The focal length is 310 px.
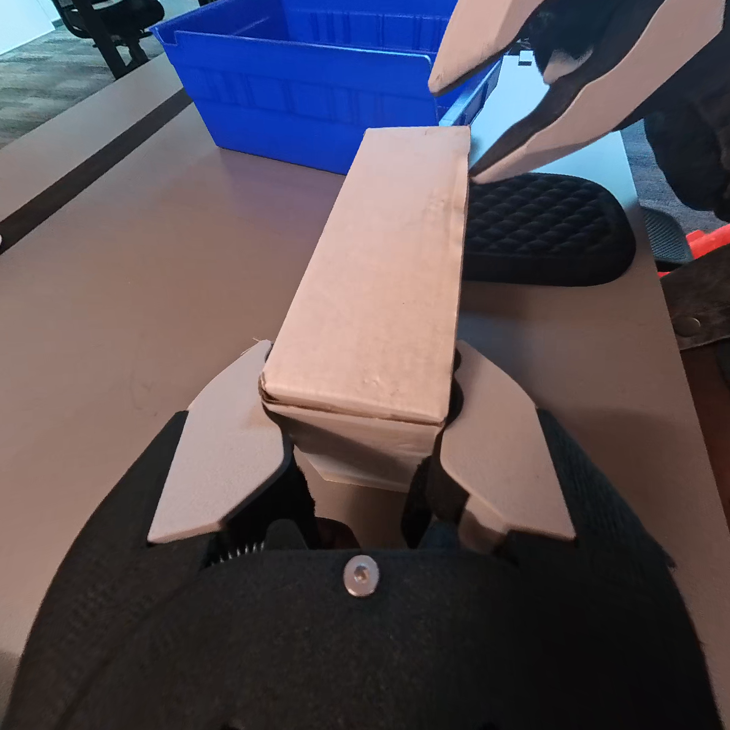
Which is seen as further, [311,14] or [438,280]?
[311,14]

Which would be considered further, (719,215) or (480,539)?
(719,215)

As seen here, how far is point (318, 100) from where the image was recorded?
0.891 ft

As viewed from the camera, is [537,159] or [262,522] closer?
[262,522]

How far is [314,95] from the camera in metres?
0.27

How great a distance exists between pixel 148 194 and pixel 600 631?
17.78 inches

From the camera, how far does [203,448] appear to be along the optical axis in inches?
3.00

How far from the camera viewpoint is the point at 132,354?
220 mm

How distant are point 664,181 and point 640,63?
1.99 meters

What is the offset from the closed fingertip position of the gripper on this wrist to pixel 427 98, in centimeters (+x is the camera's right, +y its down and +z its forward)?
(4.9, -19.4, 9.0)

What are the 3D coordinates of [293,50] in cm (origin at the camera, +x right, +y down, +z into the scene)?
(-5.7, -25.2, 24.5)

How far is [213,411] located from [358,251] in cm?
6.8

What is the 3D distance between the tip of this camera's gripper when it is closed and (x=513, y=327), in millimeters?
127

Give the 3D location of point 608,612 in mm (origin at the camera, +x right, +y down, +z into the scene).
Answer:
(38, 39, 48)

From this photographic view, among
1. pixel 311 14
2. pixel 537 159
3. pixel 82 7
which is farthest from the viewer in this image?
pixel 82 7

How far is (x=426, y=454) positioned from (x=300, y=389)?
0.05 meters

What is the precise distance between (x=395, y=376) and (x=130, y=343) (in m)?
0.23

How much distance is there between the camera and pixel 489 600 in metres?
0.05

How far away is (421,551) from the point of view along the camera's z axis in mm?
53

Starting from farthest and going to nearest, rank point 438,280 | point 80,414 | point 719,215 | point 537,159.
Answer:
point 719,215
point 80,414
point 537,159
point 438,280

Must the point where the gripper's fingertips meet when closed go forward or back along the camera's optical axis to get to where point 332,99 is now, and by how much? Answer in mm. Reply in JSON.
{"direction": "forward", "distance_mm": 121}

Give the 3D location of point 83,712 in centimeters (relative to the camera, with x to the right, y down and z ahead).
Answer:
(-3.4, 4.2, 3.7)

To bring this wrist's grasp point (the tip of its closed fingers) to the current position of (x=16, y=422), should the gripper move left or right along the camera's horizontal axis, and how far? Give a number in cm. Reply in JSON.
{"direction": "left", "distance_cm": 22.4}

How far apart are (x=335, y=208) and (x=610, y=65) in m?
0.11

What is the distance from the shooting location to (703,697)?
41 millimetres

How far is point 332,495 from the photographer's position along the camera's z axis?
16.4 centimetres

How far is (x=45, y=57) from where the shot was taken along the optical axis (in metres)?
2.94
